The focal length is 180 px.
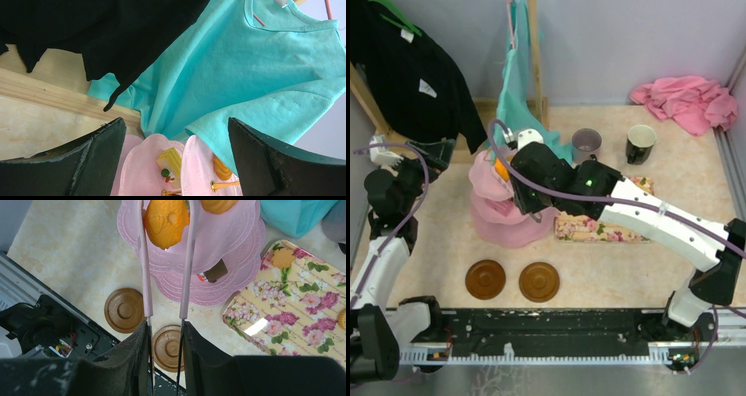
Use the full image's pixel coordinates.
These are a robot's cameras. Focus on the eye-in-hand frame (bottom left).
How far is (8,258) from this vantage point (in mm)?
493

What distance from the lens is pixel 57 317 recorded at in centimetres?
41.4

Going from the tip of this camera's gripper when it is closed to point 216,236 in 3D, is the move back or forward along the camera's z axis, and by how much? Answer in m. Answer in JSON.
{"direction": "forward", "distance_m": 0.047}

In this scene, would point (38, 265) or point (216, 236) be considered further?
point (38, 265)

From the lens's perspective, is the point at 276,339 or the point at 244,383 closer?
the point at 244,383

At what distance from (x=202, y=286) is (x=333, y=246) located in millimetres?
271

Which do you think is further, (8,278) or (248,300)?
(8,278)

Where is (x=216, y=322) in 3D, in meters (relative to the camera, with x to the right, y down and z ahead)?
(0.099, 0.052, 0.397)

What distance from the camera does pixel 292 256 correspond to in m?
0.351

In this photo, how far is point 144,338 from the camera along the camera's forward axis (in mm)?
104

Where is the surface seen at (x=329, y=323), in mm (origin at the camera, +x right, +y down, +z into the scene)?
(316, 50, 353)

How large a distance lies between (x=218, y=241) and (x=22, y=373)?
200mm

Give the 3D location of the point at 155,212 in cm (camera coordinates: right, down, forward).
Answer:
(-1.2, -6.1, 12.3)

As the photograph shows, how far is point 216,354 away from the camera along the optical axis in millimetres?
77

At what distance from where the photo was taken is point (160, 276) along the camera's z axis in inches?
15.79

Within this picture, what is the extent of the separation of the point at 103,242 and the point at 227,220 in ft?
1.132

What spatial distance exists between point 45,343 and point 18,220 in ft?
1.194

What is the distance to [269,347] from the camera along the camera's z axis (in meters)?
0.378

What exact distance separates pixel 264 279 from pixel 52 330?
1.508 ft

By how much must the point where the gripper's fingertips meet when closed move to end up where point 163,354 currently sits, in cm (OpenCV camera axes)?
(-1.9, 11.0, 26.4)

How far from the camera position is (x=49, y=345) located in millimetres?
378

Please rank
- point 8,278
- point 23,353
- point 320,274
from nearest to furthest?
point 23,353 → point 320,274 → point 8,278

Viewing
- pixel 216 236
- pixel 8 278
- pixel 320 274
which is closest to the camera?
pixel 216 236

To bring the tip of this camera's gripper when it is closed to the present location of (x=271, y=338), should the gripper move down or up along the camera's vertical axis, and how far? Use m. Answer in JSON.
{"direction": "down", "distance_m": 0.064}

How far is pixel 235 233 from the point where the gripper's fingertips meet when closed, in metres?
0.125

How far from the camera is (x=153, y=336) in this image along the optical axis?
414 millimetres

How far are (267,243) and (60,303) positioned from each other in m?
0.521
